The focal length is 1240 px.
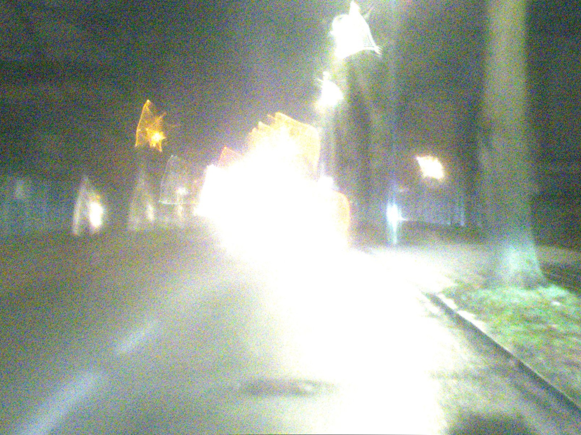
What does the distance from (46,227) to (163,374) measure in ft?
107

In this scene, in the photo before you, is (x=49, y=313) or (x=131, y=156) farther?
(x=131, y=156)

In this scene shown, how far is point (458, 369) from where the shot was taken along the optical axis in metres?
10.5

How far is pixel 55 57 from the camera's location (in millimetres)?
43725

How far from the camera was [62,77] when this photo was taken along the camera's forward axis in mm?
43924

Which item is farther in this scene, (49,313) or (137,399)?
(49,313)

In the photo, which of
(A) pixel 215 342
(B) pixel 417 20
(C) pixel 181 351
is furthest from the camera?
(B) pixel 417 20

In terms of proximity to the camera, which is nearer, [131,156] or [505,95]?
[505,95]

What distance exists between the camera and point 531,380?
997 cm

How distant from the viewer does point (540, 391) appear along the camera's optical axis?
9.62m

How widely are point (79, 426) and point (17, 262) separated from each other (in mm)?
28459

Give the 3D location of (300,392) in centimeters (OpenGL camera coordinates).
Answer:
(8, -129, -924)

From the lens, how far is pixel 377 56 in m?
39.8

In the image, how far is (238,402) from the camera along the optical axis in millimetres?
8841

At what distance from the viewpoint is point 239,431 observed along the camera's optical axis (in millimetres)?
7993

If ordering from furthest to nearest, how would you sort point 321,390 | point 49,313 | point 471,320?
1. point 49,313
2. point 471,320
3. point 321,390

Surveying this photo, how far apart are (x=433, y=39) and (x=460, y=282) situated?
2421cm

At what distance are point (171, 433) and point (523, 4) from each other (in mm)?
8675

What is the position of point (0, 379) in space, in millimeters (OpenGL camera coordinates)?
(-2361, -1311, -10172)

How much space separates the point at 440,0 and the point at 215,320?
27.7m

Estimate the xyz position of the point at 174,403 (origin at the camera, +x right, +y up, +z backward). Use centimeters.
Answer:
(-83, -132, -886)

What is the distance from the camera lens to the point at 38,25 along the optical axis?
4353cm

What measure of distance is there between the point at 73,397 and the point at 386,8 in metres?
29.5
